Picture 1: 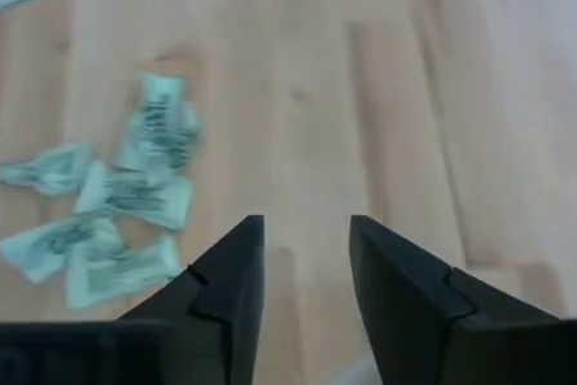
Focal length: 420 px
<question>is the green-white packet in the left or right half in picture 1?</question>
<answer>left</answer>
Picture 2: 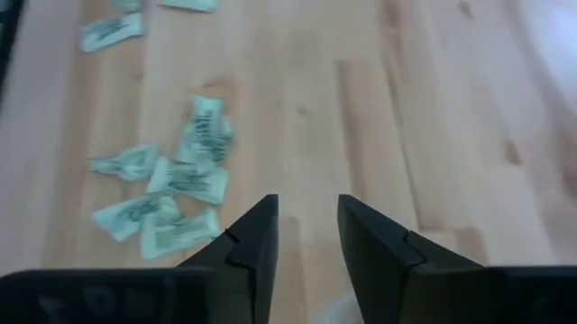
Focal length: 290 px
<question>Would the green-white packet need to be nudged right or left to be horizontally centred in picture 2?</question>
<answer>right</answer>
